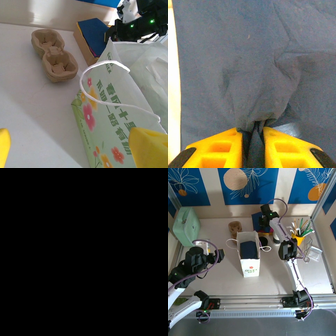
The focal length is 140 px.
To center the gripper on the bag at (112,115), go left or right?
right
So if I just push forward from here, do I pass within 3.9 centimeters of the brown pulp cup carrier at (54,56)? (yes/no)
no
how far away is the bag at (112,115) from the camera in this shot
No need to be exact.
roughly 23 centimeters
